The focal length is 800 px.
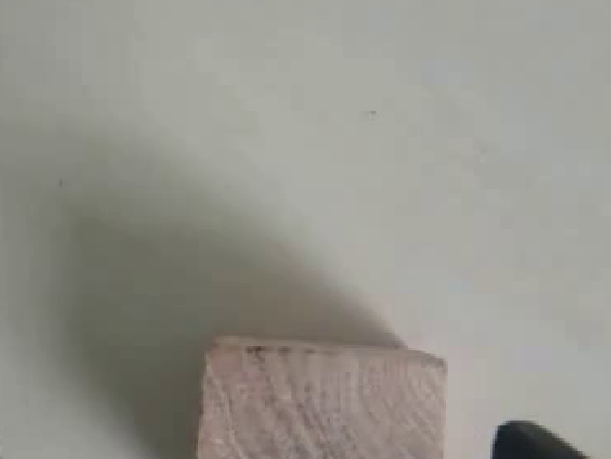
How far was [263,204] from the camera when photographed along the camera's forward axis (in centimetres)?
22.5

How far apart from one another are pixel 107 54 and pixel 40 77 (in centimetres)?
2.0

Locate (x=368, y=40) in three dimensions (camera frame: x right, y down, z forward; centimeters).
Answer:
(1.7, -5.3, 23.1)

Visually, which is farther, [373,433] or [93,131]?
[93,131]

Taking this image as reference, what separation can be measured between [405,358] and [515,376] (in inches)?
2.60

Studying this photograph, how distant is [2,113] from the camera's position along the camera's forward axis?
0.227 metres

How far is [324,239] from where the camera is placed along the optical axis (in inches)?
8.83

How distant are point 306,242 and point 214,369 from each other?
0.224 ft

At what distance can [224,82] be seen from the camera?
0.752 feet

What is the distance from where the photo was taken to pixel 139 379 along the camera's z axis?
8.64 inches

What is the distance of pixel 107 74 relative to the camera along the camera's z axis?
229 millimetres

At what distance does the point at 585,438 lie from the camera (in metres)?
0.218

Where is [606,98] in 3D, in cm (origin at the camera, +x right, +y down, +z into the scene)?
(8.1, -3.5, 22.9)

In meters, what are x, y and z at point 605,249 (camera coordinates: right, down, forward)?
(0.080, 0.005, 0.224)

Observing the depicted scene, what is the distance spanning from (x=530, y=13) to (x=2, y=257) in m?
0.162

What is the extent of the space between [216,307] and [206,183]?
0.115 ft

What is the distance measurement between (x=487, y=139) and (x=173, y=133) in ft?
0.285

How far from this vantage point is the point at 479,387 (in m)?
0.220

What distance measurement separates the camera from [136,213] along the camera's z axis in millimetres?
225

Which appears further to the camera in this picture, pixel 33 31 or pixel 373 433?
pixel 33 31

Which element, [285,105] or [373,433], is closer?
[373,433]
